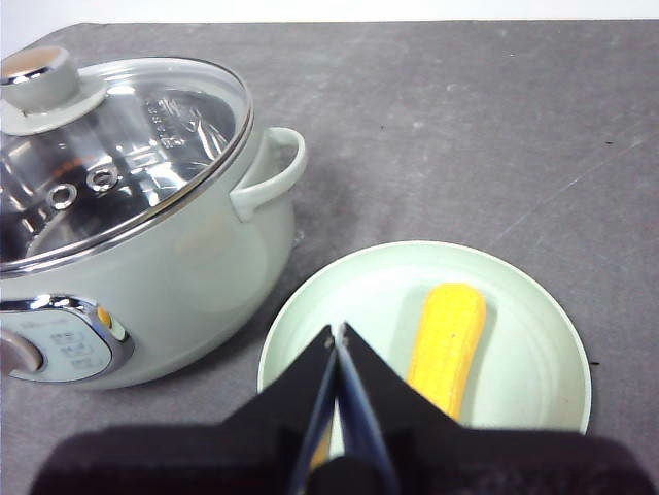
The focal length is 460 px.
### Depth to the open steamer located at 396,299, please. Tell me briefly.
This photo doesn't show any open steamer.

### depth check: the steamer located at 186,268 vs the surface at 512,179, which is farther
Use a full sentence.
Of the steamer located at 186,268 and the surface at 512,179, the one with the larger depth is the surface at 512,179.

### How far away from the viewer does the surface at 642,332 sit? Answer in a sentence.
The distance from the camera to the surface at 642,332 comes out to 0.30 meters.

